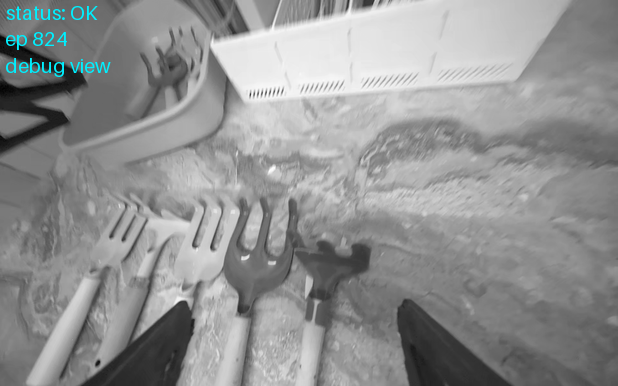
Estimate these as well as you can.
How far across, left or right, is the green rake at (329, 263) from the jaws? 3.0 centimeters right
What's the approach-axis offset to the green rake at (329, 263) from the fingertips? around 9.1 centimeters
